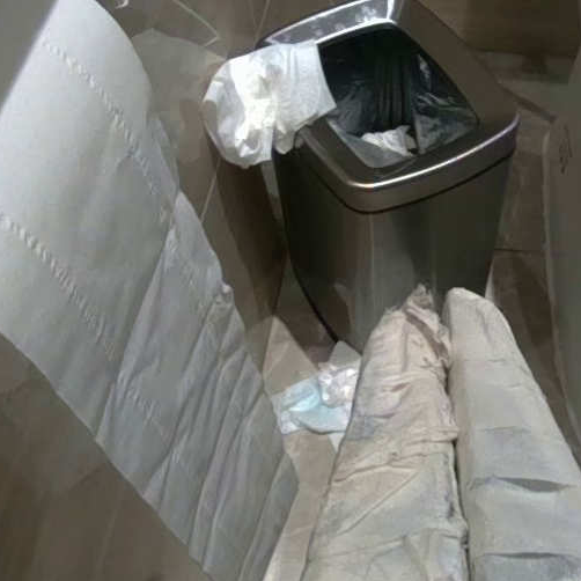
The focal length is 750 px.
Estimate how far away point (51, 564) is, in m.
0.41
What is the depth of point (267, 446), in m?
0.44
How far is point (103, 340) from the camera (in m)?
0.22
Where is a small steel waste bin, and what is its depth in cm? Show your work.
Pixel: (392, 226)
Edges: (278, 186), (514, 148)
Span in the image = √((514 - 278)² + (186 - 148)²) = 239 px
Physical span ≈ 22.2 cm
Distance = focal length × physical span / span in the image = 750 × 22.2 / 239 = 69.7 cm
